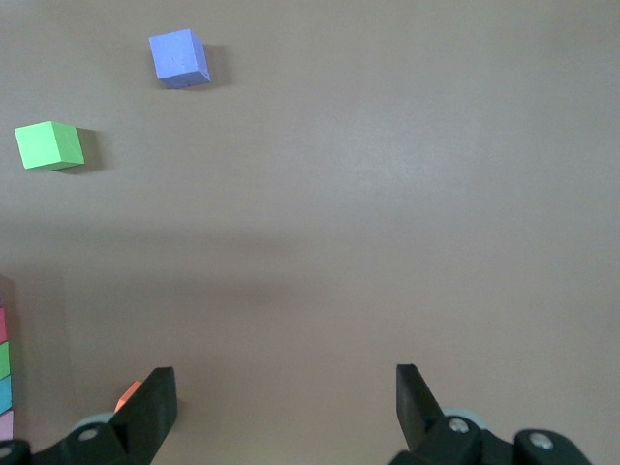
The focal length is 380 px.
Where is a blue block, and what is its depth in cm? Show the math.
Position in the image: (179, 55)
Edge pixels: (155, 64), (205, 54)
Size in pixels = √((205 - 155)² + (64 - 54)²) = 51 px
Physical size ≈ 7.6 cm
Distance from the camera = focal length · physical size / size in pixels = 380 · 7.6 / 51 = 56.6 cm
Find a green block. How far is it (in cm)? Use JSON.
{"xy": [48, 144], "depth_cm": 55.0}
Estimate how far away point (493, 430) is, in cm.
65.8
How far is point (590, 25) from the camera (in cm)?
57.3
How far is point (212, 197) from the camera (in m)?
0.62
